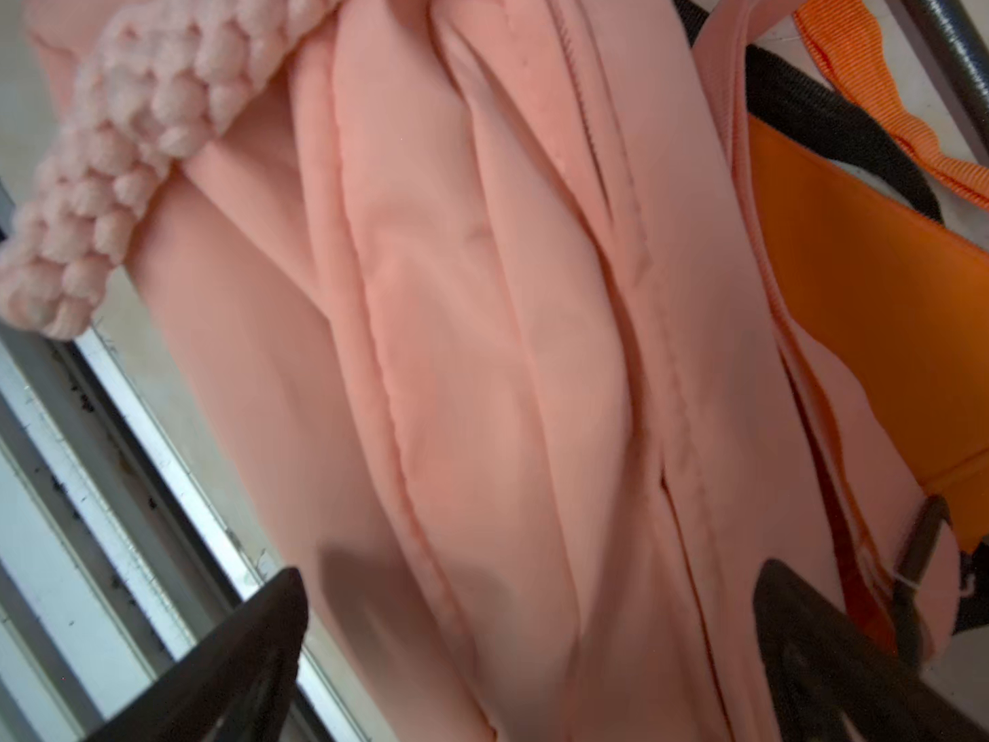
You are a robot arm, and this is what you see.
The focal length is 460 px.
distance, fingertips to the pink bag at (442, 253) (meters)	0.07
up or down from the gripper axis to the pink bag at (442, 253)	up
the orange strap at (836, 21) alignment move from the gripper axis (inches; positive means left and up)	[-5, 4]
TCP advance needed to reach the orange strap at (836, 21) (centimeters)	15
